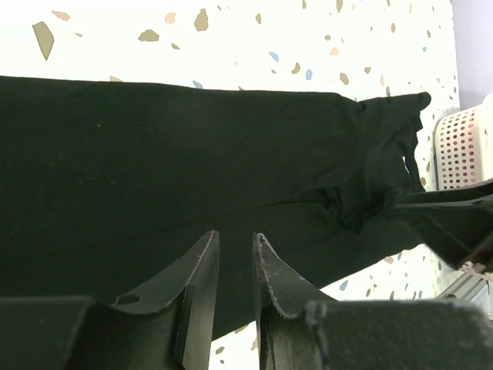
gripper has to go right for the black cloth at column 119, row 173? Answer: no
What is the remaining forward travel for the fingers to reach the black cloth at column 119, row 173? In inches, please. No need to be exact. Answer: Around 3 inches forward.
